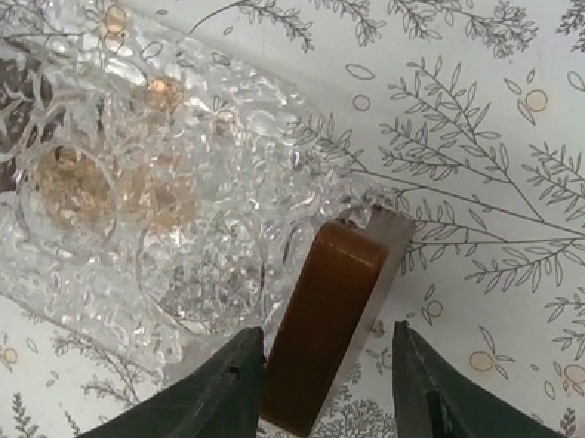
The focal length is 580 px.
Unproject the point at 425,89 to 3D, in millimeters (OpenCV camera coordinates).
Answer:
(49, -47, 213)

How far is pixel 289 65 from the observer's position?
0.752 feet

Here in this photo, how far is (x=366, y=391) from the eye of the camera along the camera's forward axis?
8.98 inches

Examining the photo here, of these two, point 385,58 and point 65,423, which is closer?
point 385,58

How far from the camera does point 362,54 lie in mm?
220

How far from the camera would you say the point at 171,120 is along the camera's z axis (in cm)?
24.6

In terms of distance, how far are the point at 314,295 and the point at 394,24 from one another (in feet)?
0.38

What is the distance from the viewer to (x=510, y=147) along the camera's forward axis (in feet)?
0.67

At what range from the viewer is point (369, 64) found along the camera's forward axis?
8.63 inches

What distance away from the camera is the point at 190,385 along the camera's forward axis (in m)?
0.10

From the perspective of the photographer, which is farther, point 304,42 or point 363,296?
point 304,42

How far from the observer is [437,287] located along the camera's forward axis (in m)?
0.22

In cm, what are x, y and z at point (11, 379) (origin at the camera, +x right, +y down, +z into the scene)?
(-13.7, 7.8, 28.6)

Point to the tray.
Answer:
(125, 187)

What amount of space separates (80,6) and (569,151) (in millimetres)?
204

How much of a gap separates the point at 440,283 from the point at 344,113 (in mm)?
74

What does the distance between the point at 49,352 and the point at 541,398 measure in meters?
0.22

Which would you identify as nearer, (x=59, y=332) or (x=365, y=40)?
(x=365, y=40)
